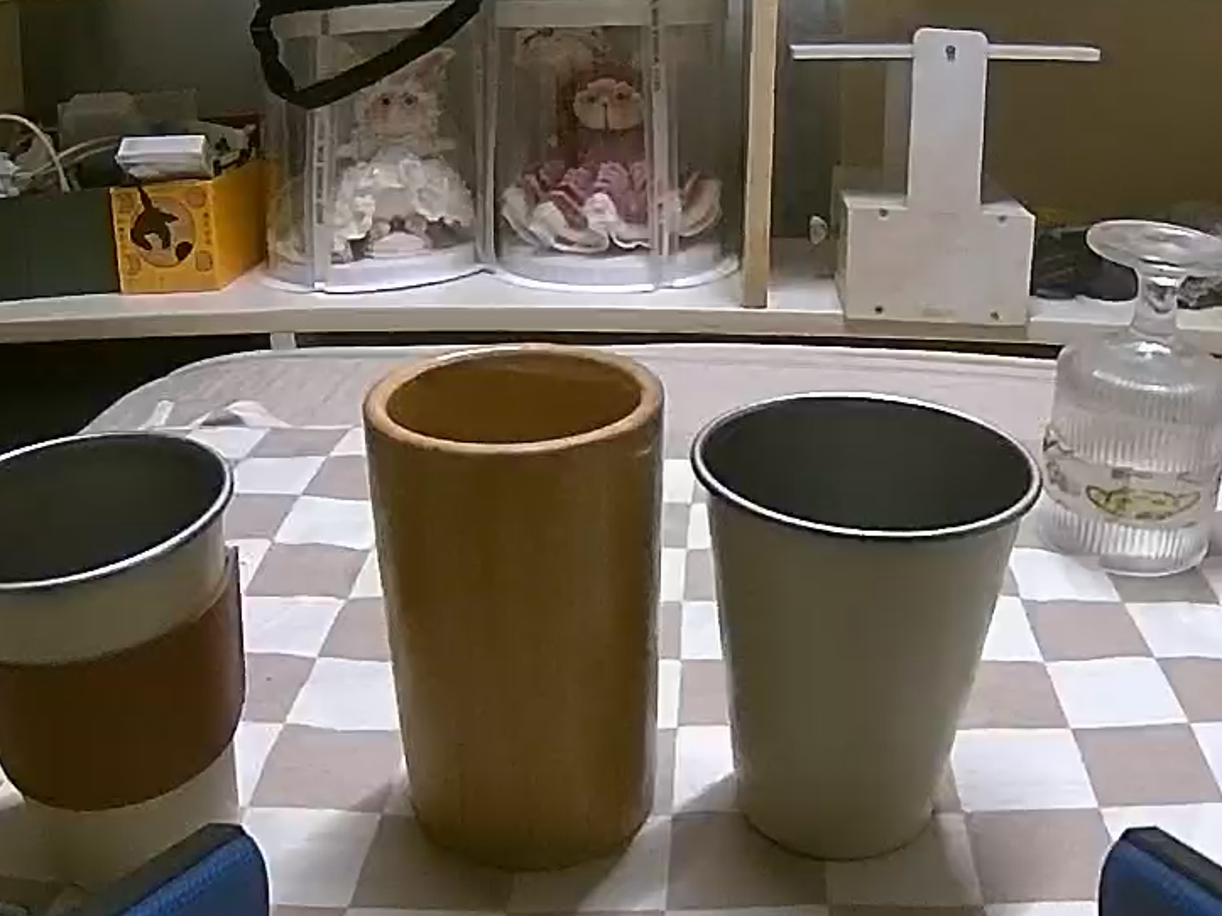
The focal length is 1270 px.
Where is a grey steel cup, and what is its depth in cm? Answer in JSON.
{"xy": [857, 619], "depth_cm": 28.2}
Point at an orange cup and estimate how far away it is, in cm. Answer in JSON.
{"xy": [519, 600], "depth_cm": 28.5}
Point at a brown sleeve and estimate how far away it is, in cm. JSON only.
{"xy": [102, 724], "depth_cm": 27.0}
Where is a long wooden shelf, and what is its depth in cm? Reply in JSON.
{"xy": [763, 127], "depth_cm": 80.5}
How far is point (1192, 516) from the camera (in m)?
0.455
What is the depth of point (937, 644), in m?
0.290
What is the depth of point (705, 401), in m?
0.682
